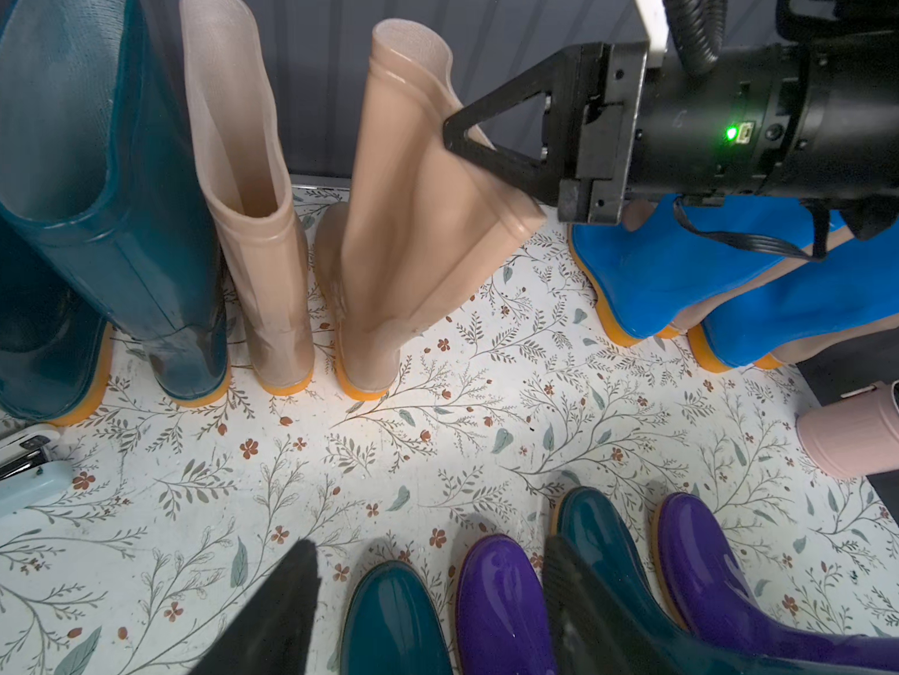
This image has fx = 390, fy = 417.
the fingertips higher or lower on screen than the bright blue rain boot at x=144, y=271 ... Lower.
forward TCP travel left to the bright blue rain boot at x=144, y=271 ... 115 millimetres.
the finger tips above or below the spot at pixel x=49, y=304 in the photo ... Below.
